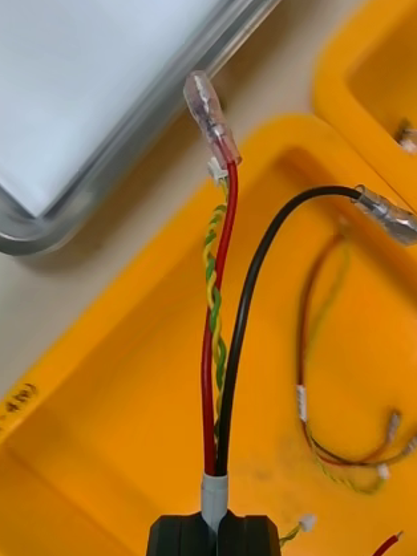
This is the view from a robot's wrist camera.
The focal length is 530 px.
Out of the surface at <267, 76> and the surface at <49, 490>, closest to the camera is the surface at <267, 76>.
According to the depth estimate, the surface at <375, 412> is 13.0 in from the camera.
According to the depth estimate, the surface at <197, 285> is 12.6 in from the camera.
